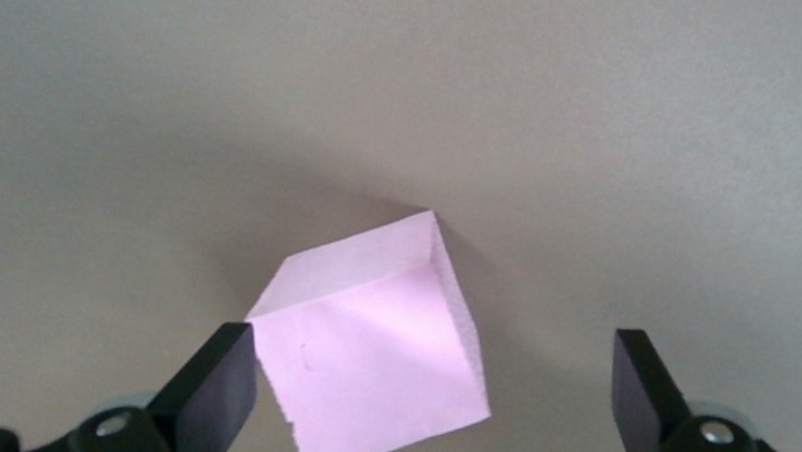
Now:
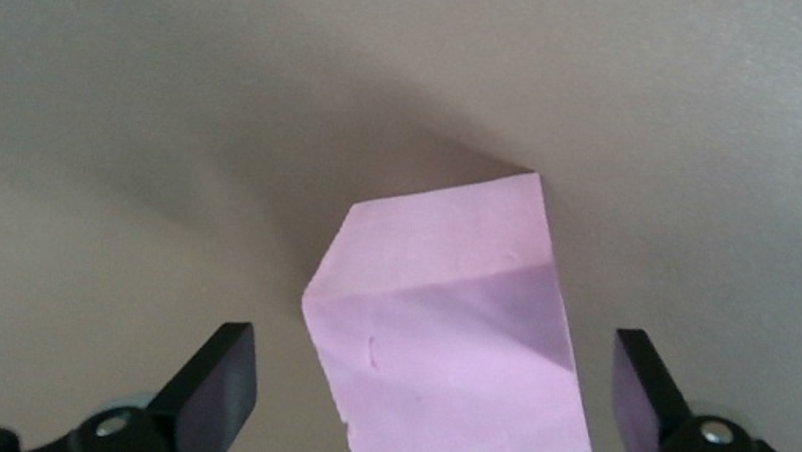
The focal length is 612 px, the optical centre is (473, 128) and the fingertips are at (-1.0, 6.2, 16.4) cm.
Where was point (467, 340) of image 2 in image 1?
[379, 335]
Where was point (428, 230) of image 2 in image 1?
[343, 260]
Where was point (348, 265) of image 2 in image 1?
[281, 293]
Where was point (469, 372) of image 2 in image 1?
[384, 362]
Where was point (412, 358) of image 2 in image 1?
[338, 357]
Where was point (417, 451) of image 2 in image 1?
[353, 438]
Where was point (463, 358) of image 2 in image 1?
[378, 351]
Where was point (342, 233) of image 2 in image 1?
[276, 277]
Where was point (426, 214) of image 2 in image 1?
[342, 251]
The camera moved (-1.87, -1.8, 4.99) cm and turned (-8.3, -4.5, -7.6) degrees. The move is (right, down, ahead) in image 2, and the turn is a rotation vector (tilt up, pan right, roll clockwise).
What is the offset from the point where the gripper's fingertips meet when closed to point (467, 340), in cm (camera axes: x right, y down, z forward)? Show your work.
Match in image 1: (379, 335)
Lens distortion: small
With the camera's turn undone = (379, 335) rotated by (8.3, 4.5, 7.6) degrees = (411, 229)
Shift in y = 229 − 340 = -111 px
Pixels from centre = 229 − 128 = 101 px
Depth = (focal length × move down − pixels from centre × move ahead) / shift = (612 × (-1.8) − 101 × 4.99) / (-111) = (-1101.6 − 503.99) / (-111) = -1605.59 / (-111) = 14.5 cm
Right of the camera = (x − centre x) × depth / focal length = (467 − 473) × 14.5 / 612 = -0.1 cm
Down from the camera = (y − centre y) × depth / focal length = (340 − 128) × 14.5 / 612 = 5.0 cm
Offset = (right, down, depth) − fingertips = (-0.1, 5.0, 14.5) − (-1.0, 6.2, 16.4) = (0.9, -1.2, -1.9) cm
Would closing now pinch that exact spot? maybe
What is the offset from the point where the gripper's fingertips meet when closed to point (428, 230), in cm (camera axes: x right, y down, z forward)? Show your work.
Match in image 1: (343, 260)
Lens distortion: small
With the camera's turn undone = (343, 260) rotated by (8.3, 4.5, 7.6) degrees = (384, 154)
Shift in y = 154 − 230 = -76 px
Pixels from centre = 154 − 128 = 26 px
Depth = (focal length × move down − pixels from centre × move ahead) / shift = (612 × (-1.8) − 26 × 4.99) / (-76) = (-1101.6 − 129.74) / (-76) = -1231.34 / (-76) = 16.2 cm
Right of the camera = (x − centre x) × depth / focal length = (428 − 473) × 16.2 / 612 = -1.2 cm
Down from the camera = (y − centre y) × depth / focal length = (230 − 128) × 16.2 / 612 = 2.7 cm
Offset = (right, down, depth) − fingertips = (-1.2, 2.7, 16.2) − (-1.0, 6.2, 16.4) = (-0.2, -3.5, -0.2) cm
Would closing now pinch that exact spot? no
